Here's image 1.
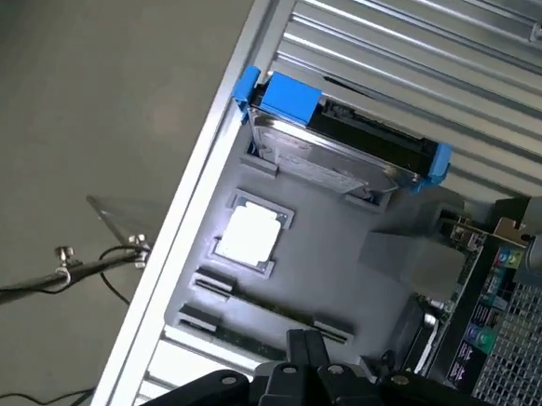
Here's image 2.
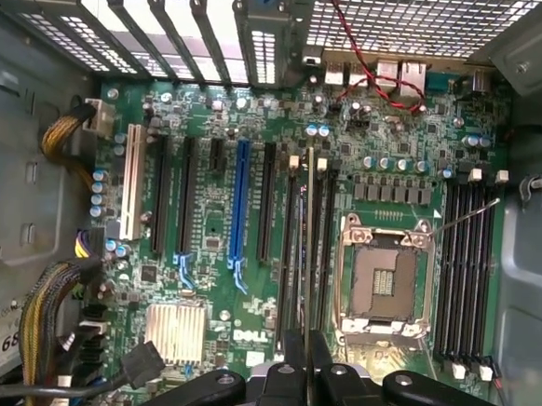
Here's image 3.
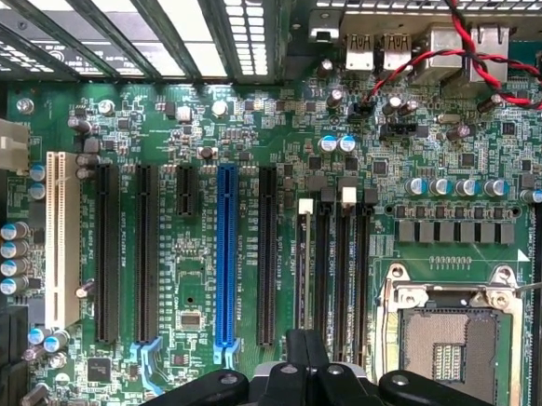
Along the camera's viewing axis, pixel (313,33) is 16.2 cm out.
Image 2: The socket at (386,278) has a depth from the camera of 28.6 cm.
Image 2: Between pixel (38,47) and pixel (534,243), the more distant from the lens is pixel (534,243).
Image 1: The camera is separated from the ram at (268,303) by 32.6 cm.
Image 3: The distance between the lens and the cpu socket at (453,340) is 18.8 cm.
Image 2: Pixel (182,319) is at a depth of 27.9 cm.
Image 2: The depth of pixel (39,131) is 23.0 cm.
